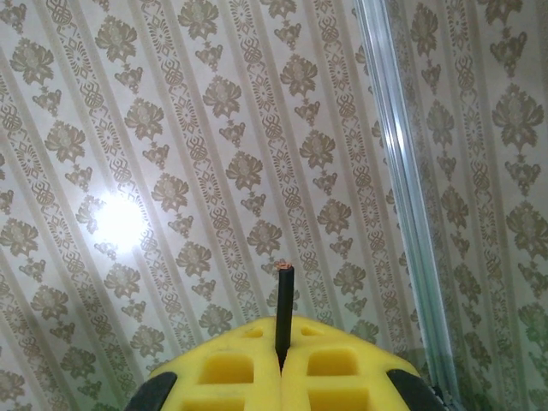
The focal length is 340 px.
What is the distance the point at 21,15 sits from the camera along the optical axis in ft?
1.732

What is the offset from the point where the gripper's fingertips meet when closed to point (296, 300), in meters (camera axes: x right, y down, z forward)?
(0.040, 0.156, 0.584)

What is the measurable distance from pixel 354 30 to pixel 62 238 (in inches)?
25.39

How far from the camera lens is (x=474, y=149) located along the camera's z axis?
44.3 centimetres

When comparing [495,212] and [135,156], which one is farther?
[135,156]

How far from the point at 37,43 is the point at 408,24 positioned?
592mm

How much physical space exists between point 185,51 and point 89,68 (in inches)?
6.37

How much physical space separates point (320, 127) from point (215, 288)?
0.368 m

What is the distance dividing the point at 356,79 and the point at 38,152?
0.574m

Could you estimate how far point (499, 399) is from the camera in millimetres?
564

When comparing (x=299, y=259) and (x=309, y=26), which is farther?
(x=299, y=259)

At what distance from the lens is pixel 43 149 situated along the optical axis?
1.871 feet

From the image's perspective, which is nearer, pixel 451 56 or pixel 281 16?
pixel 451 56

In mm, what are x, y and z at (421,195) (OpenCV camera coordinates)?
(270, -18, 620)

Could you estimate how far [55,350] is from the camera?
642 mm

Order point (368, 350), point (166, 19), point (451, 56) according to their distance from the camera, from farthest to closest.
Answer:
point (166, 19), point (451, 56), point (368, 350)

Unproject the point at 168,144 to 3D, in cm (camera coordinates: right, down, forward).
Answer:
(-19.2, -10.8, 59.2)

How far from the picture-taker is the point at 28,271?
608mm

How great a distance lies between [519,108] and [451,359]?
559 mm

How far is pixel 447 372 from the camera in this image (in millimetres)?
714

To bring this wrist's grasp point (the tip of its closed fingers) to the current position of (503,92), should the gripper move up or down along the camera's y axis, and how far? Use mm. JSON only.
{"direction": "up", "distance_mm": 162}

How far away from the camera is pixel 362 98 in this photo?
61.3cm

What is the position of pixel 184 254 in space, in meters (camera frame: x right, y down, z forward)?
(-0.175, 0.094, 0.634)

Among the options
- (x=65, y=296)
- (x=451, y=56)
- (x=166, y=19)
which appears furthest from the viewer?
(x=65, y=296)

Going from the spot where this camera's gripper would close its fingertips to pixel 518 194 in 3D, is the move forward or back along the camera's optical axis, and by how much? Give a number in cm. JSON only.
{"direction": "forward", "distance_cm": 29.8}

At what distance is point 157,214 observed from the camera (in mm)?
614

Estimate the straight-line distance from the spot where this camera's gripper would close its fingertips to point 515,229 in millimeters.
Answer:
436
